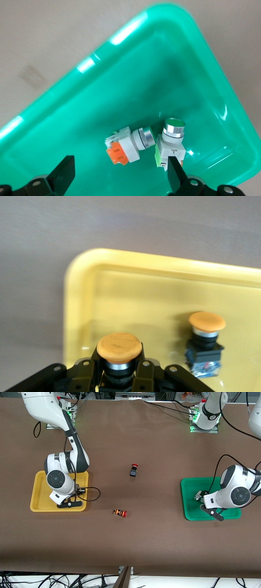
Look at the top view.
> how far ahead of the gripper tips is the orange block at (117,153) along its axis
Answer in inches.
Approx. 1.5 in.
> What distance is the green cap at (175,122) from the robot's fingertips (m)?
The gap is 0.086 m.
